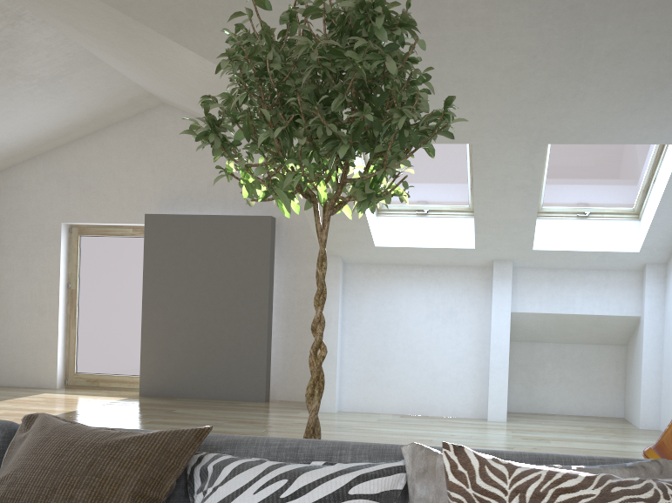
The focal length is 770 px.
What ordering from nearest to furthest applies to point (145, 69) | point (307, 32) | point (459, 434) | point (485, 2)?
point (307, 32), point (485, 2), point (459, 434), point (145, 69)

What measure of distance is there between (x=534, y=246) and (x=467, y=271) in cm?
83

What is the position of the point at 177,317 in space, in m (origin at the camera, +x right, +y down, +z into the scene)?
(-1.93, 0.81, 9.56)

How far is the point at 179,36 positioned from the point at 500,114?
2407mm

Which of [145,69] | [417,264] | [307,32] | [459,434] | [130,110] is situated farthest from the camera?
[130,110]

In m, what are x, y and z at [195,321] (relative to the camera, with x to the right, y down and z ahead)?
(-1.71, 0.86, 9.51)

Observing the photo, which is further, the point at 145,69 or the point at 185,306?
the point at 185,306

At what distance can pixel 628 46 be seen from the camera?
5185mm

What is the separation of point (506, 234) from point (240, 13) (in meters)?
5.61

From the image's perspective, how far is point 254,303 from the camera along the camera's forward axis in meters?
9.38

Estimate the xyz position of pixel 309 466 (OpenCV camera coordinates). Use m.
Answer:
(-0.06, 0.50, 1.75)

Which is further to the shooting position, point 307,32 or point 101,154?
point 101,154

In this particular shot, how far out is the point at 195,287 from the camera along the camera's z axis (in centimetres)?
955

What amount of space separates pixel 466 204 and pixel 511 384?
2.38 m

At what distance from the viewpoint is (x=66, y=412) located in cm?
770

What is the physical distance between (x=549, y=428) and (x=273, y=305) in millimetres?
3785

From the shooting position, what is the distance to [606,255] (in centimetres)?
778

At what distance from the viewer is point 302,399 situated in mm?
9465

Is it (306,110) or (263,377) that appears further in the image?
(263,377)

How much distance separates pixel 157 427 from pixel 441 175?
3.54 meters

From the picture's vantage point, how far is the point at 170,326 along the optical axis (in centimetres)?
957

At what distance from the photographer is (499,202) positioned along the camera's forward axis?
7117mm

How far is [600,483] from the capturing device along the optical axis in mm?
1461
